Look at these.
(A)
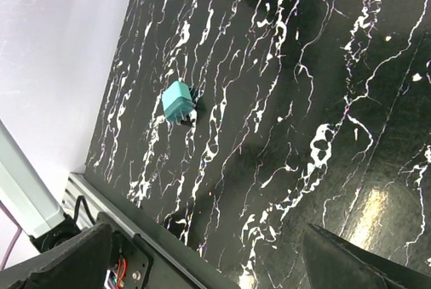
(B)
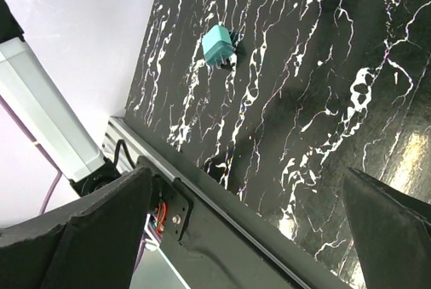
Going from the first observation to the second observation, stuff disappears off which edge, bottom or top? Top.
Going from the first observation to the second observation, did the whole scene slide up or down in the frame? Up.
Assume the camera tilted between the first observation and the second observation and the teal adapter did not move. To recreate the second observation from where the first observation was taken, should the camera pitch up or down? Down.
